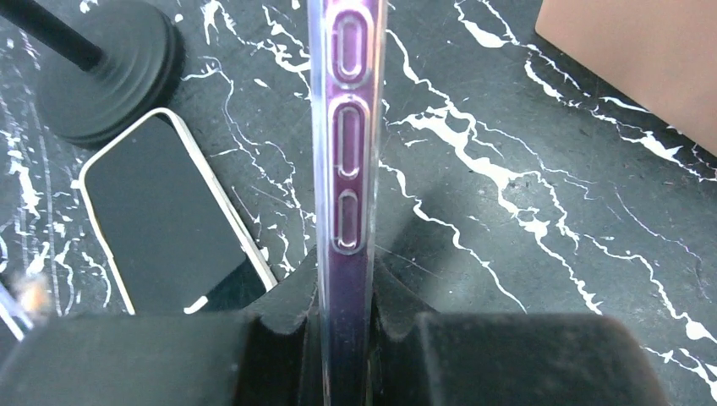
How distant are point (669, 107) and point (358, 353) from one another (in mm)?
180

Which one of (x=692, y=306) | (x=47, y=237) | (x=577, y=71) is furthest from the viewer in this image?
(x=47, y=237)

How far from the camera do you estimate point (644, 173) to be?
16.4 cm

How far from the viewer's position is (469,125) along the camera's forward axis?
0.19 metres

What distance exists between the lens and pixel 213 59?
243 millimetres

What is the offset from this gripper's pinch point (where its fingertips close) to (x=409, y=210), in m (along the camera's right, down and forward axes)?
(0.032, -0.016, 0.036)

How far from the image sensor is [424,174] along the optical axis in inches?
7.39

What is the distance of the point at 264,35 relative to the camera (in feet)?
0.78

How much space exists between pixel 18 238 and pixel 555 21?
350 millimetres

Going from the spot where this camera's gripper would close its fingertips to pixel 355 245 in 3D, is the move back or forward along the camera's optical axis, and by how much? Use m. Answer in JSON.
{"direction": "back", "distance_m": 0.085}

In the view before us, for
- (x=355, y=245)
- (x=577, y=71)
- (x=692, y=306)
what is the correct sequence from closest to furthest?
1. (x=355, y=245)
2. (x=692, y=306)
3. (x=577, y=71)

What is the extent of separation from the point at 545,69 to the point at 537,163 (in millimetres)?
52

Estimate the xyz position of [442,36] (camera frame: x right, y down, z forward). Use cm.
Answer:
(5.2, -9.6, 20.6)

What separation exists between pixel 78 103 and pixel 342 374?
26.5cm

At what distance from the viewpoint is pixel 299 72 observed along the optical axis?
0.22m

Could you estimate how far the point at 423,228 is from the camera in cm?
18.1

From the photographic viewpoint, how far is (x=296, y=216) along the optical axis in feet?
0.65

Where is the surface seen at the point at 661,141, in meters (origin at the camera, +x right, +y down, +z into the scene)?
(0.142, -0.030, 0.165)

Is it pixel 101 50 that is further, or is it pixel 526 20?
pixel 101 50

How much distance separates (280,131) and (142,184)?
3.46 inches

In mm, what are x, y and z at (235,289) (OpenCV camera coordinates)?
(-59, 42, 187)

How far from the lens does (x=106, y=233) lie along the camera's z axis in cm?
21.3

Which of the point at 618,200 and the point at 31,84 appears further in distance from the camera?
the point at 31,84

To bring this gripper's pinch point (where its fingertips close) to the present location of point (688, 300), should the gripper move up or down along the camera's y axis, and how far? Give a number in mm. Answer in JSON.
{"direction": "down", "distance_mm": 21}

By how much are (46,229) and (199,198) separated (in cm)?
12.3

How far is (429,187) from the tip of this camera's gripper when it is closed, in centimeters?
6.2

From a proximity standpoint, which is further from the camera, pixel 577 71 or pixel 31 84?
pixel 31 84
